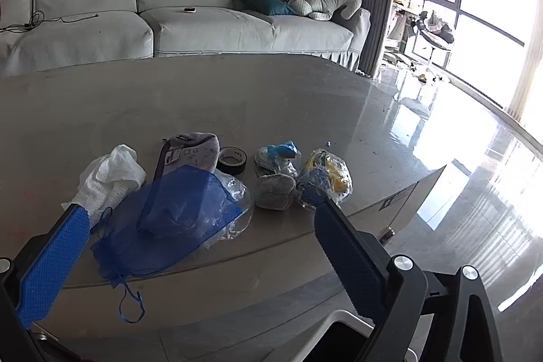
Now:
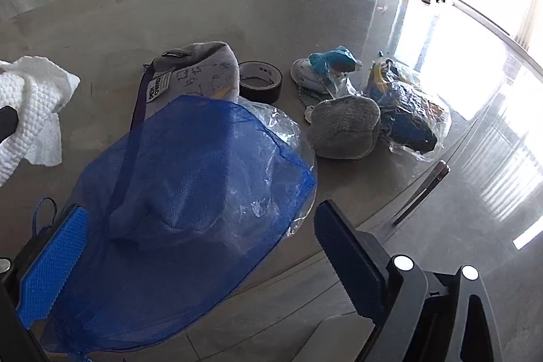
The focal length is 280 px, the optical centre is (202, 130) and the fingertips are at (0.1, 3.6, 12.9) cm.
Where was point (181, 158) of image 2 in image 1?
[182, 193]
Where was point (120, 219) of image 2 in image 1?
[149, 218]
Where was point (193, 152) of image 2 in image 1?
[187, 192]
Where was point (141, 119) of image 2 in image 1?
[160, 175]
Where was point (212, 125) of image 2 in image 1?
[198, 182]
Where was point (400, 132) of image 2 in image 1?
[307, 196]
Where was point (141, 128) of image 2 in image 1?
[160, 179]
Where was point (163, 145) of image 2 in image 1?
[171, 189]
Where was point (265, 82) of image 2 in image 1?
[236, 161]
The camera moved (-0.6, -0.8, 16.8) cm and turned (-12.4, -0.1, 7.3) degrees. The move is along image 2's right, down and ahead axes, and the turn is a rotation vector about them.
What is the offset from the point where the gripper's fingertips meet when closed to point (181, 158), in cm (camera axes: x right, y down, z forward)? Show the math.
Same point in image 1: (182, 193)
Lens distortion: too large to triangulate
Estimated depth ≈ 12.2 cm
Right of the camera = (x − centre x) × depth / focal length = (181 − 202) × 12.2 / 280 = -0.9 cm
Down from the camera = (y − centre y) × depth / focal length = (158 − 130) × 12.2 / 280 = 1.2 cm
From the fingertips = (right, down, depth) − fingertips = (-0.9, 1.2, 12.2) − (0.1, 3.6, 12.9) = (-1.0, -2.4, -0.7) cm
Between the fingers? no
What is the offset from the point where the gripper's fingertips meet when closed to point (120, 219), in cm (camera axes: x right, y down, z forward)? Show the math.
Same point in image 1: (149, 218)
Lens distortion: small
With the camera's turn undone = (149, 218) rotated by (12.4, 0.1, -7.3) degrees = (159, 160)
Parallax in y = 160 − 219 = -59 px
Pixels from centre = 160 − 130 = 30 px
Depth = (focal length × move down − pixels from centre × move ahead) / parallax = (280 × (-0.8) − 30 × 16.8) / (-59) = (-224 − 504) / (-59) = -728 / (-59) = 12.3 cm
Right of the camera ≈ -3.8 cm
Down from the camera ≈ 4.2 cm
From the fingertips = (right, down, depth) − fingertips = (-3.8, 4.2, 12.3) − (0.1, 3.6, 12.9) = (-3.9, 0.6, -0.6) cm
Between the fingers? maybe
